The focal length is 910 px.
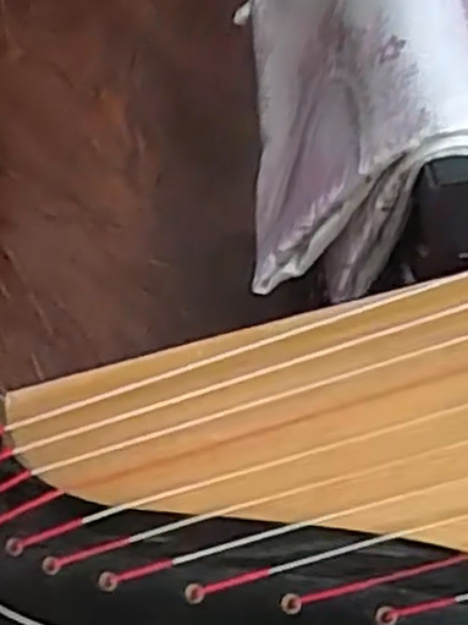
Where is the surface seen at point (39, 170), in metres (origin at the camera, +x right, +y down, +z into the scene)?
(-0.245, -0.179, 1.140)

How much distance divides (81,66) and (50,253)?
0.273 metres

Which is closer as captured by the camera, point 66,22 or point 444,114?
point 444,114

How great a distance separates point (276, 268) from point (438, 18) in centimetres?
16.5

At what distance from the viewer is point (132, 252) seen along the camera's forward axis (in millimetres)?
1084

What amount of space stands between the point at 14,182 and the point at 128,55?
0.749ft

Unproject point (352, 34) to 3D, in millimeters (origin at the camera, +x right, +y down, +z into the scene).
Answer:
(63, -148, 490)

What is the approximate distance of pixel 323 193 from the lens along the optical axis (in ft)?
1.609

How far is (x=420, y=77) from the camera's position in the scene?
0.443 meters

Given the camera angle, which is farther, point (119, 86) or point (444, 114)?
point (119, 86)

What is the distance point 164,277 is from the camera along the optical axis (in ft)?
3.490

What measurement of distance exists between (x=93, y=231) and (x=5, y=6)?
0.360m

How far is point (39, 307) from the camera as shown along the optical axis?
1079 mm

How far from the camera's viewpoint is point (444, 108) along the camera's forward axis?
0.444m

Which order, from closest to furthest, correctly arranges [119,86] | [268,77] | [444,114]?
1. [444,114]
2. [268,77]
3. [119,86]

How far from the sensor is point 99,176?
1120mm

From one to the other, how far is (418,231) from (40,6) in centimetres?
88.8

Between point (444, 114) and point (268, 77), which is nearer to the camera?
point (444, 114)

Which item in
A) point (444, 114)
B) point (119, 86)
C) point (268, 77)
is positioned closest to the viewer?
point (444, 114)

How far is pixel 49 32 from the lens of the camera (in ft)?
3.985

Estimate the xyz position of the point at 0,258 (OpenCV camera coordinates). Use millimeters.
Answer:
(-285, -66, 1103)

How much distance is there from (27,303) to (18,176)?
18.5cm

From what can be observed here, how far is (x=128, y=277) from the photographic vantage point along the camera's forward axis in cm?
107.3
